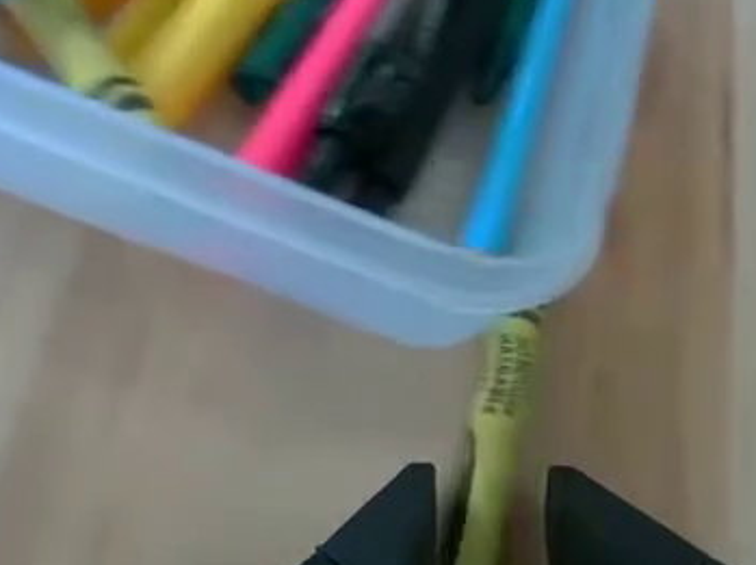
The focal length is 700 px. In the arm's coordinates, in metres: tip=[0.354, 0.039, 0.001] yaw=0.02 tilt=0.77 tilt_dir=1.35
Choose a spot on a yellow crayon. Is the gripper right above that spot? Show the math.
Yellow crayon: pixel (490, 453)
Spot straight below the gripper: (501, 505)
Offset right in the image ≈ -0.002 m
Offset up in the image ≈ 0.009 m
Image right, in the arm's axes = (cos(yaw), sin(yaw)) = (cos(0.02), sin(0.02)) = (1.000, 0.020)
Image up, in the arm's axes = (-sin(yaw), cos(yaw)) = (-0.020, 1.000)
Move = offset right × image right + offset up × image up = -0.002 × (1.000, 0.020) + 0.009 × (-0.020, 1.000) = (-0.002, 0.009) m
Goal = tip + move = (0.354, 0.039) + (-0.002, 0.009) = (0.352, 0.048) m
Distance to move = √((-0.002)² + 0.009²) = 0.009 m
Lined up (within 0.02 m)? 0.009 < 0.02, so yes
